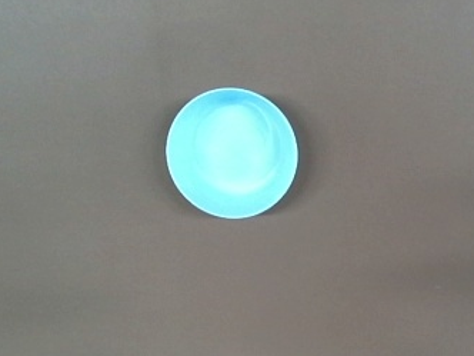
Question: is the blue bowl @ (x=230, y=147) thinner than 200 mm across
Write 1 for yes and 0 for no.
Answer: 1

